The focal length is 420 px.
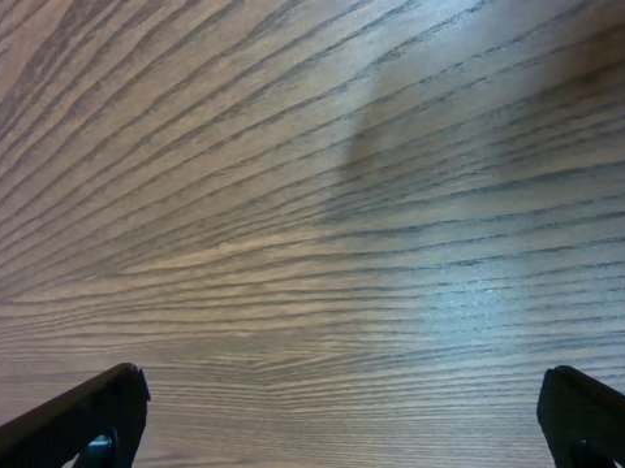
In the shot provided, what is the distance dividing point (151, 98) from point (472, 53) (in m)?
0.13

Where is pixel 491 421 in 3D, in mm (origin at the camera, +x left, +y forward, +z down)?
(-85, 194, 89)

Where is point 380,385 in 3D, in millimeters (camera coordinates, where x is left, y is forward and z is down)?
(-35, 212, 77)

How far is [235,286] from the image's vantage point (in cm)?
22.1

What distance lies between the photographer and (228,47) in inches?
6.17

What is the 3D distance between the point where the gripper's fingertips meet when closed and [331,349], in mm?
122

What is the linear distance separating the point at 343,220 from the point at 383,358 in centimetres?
7.5

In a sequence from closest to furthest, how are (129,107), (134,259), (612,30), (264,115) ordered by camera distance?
1. (612,30)
2. (264,115)
3. (129,107)
4. (134,259)

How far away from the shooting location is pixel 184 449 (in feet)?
1.11

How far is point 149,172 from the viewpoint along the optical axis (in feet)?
0.67

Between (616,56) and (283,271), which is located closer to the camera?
(616,56)

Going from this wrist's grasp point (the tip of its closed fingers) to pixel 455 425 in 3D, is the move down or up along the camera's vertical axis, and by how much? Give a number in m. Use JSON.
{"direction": "down", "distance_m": 0.061}

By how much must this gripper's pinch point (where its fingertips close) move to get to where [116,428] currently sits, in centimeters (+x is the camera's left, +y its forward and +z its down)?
(4.5, -0.8, 0.4)

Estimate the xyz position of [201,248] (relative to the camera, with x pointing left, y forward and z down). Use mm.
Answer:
(55, 217, 8)

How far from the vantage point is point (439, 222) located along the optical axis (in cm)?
15.6

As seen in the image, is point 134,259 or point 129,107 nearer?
point 129,107

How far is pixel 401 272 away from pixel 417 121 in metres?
0.06

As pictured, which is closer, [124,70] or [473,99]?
[473,99]

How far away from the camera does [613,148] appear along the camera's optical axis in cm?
12.0

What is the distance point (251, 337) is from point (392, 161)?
0.436 ft

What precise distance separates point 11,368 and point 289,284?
33.8cm

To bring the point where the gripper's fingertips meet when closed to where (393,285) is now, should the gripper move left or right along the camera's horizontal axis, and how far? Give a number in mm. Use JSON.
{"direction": "right", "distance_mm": 28}

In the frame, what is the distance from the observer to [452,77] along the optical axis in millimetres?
130

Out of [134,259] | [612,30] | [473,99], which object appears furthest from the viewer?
[134,259]

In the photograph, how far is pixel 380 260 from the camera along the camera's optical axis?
0.17 m

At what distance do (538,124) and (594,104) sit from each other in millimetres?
16

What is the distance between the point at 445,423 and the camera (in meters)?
0.21
